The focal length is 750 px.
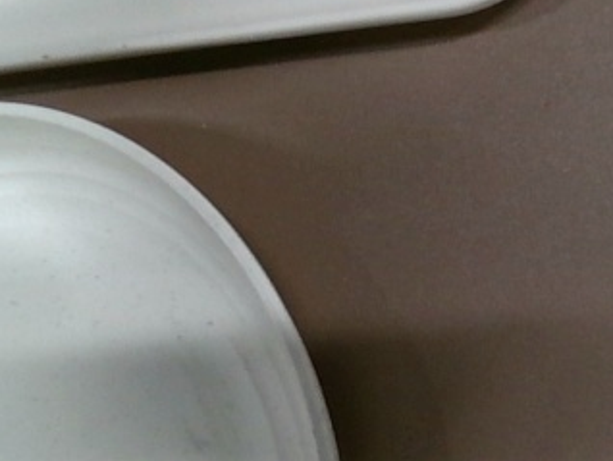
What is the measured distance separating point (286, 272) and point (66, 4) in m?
0.089

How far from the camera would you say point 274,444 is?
168mm

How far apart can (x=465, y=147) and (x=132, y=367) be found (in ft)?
0.310

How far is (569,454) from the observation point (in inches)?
5.92

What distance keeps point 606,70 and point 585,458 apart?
0.081 meters

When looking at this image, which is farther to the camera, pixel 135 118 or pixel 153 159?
pixel 135 118

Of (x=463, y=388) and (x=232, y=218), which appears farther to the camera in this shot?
(x=232, y=218)

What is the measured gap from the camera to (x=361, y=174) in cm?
17.0

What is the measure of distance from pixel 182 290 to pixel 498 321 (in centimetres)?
7.2

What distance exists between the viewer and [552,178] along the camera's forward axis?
154 millimetres

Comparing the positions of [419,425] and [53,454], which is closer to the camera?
[419,425]

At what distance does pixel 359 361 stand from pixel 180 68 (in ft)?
0.276

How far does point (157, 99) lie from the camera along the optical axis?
0.626 ft

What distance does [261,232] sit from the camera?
0.587 feet

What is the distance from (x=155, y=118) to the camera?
191 millimetres

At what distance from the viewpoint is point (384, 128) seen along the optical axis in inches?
6.64

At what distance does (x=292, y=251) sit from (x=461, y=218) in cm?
4.1

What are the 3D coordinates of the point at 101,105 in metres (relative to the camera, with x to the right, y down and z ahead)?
(-0.052, -0.032, 0.197)

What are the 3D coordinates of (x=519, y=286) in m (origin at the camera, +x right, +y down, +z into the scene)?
(0.046, 0.012, 0.156)

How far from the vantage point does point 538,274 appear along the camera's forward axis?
15.4 centimetres

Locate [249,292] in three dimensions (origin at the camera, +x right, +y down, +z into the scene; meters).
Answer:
(-0.012, 0.013, 0.161)
